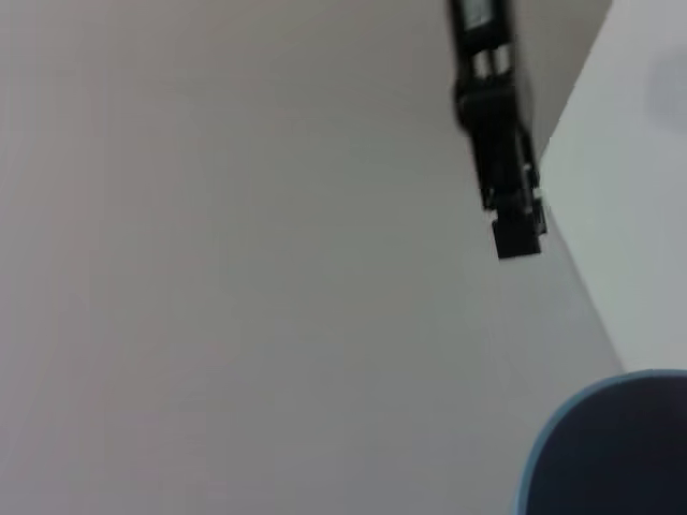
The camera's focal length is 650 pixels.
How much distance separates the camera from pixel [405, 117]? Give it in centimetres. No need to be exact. I'd say 78 cm.
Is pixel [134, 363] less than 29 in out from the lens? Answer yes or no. yes
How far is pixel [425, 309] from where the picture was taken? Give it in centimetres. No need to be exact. It's roughly 57 cm from the lens.
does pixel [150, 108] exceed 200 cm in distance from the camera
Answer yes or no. no
